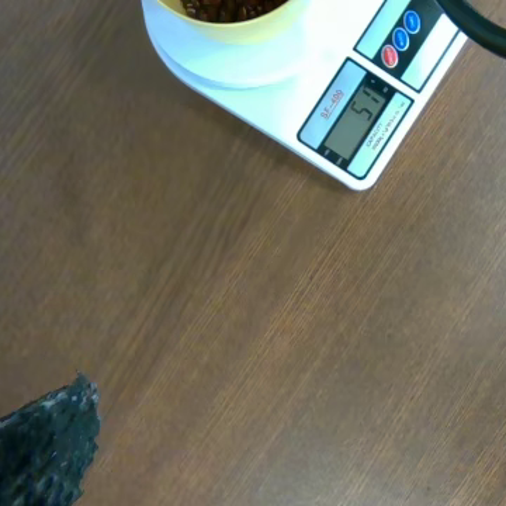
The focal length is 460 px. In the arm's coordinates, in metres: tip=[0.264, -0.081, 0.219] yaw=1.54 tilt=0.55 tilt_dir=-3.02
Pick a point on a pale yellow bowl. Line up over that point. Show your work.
Pale yellow bowl: at (248, 33)
Where the gripper would land: (343, 328)
Gap right in the image ~ -0.058 m
Gap up in the image ~ 0.183 m
Image right, in the arm's axes = (cos(yaw), sin(yaw)) = (cos(1.54), sin(1.54)) = (0.031, 1.000)
Image up, in the arm's axes = (-sin(yaw), cos(yaw)) = (-1.000, 0.031)
Move = gap right * image right + gap up * image up = -0.058 * (0.031, 1.000) + 0.183 * (-1.000, 0.031) = (-0.185, -0.052) m
New position = tip + move = (0.264, -0.081) + (-0.185, -0.052) = (0.079, -0.133) m
Distance to move = sqrt((-0.185)**2 + (-0.052)**2) = 0.192 m
Already lined up (within 0.02 m)? 0.192 >= 0.02, so no
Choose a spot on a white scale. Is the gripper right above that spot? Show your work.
White scale: at (332, 85)
Where the gripper would land: (343, 328)
Gap right in the image ~ -0.008 m
Gap up in the image ~ 0.167 m
Image right, in the arm's axes = (cos(yaw), sin(yaw)) = (cos(1.54), sin(1.54)) = (0.031, 1.000)
Image up, in the arm's axes = (-sin(yaw), cos(yaw)) = (-1.000, 0.031)
Move = gap right * image right + gap up * image up = -0.008 * (0.031, 1.000) + 0.167 * (-1.000, 0.031) = (-0.167, -0.003) m
New position = tip + move = (0.264, -0.081) + (-0.167, -0.003) = (0.097, -0.084) m
Distance to move = sqrt((-0.167)**2 + (-0.003)**2) = 0.167 m
Lined up (within 0.02 m)? 0.167 >= 0.02, so no
